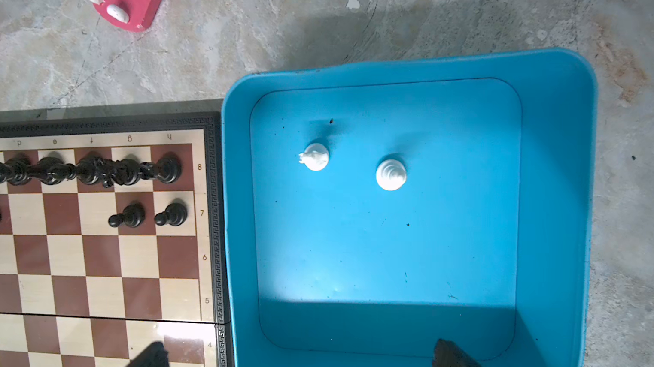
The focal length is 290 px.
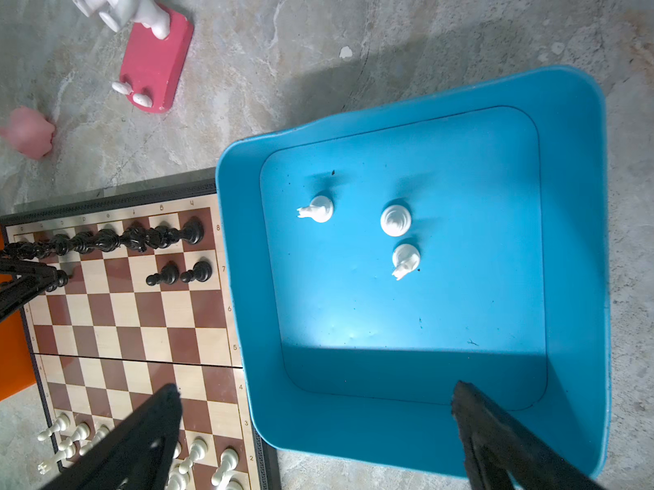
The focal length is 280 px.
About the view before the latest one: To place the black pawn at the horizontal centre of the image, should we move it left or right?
right
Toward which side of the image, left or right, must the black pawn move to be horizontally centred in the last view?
right
